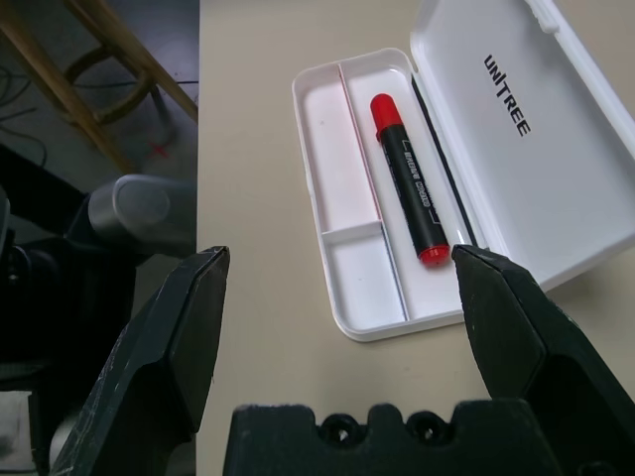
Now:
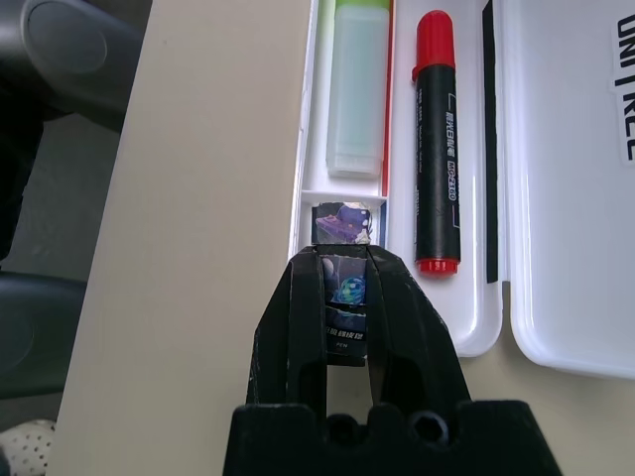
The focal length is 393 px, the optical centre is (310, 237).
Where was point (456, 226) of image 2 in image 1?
[437, 222]
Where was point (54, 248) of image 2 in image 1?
hidden
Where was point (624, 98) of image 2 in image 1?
[504, 102]
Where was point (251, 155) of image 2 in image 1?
[283, 223]
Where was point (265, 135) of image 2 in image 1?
[289, 208]
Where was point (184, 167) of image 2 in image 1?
[240, 244]
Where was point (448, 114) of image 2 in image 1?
[406, 153]
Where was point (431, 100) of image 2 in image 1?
[393, 149]
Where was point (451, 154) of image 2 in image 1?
[417, 177]
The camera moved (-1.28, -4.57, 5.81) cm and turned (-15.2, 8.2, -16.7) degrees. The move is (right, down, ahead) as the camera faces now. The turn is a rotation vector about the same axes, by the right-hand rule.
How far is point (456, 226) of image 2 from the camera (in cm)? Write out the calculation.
Match in image 1: (437, 222)
Lens distortion: small
Corrected for the turn = (437, 222) rotated by (15.2, -8.2, 16.7) degrees = (395, 148)
Parallax in y = 148 - 226 = -78 px
Pixels from centre = 148 - 237 = -89 px
Depth = (focal length * move down - pixels from centre * move ahead) / parallax = (393 * (-4.57) - (-89) * 5.81) / (-78) = (-1796.01 - (-517.09)) / (-78) = -1278.92 / (-78) = 16.4 cm
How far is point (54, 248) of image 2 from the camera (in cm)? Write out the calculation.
Match in image 1: hidden, so can't triangulate
Depth ~ 84.8 cm
